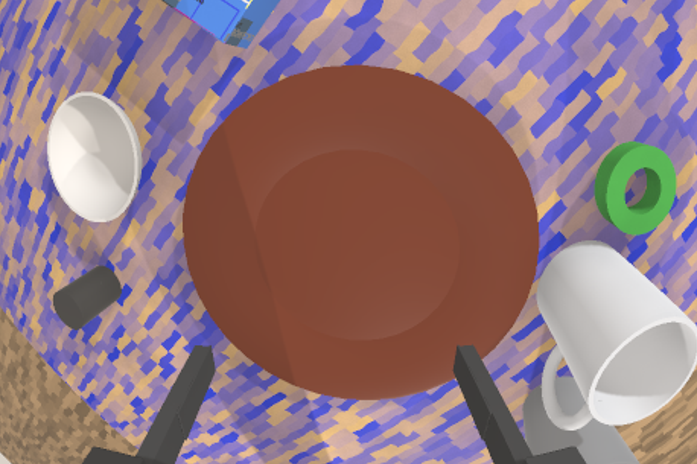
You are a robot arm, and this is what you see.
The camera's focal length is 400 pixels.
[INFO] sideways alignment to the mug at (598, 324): Right by 13.8 cm.
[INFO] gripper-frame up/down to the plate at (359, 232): Up by 1.0 cm.
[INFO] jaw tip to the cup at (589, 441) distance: 20.3 cm.
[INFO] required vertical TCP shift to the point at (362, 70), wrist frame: Up by 11.3 cm.
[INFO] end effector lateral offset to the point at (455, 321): Right by 8.6 cm.
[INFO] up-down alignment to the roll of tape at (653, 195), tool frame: Up by 4.4 cm.
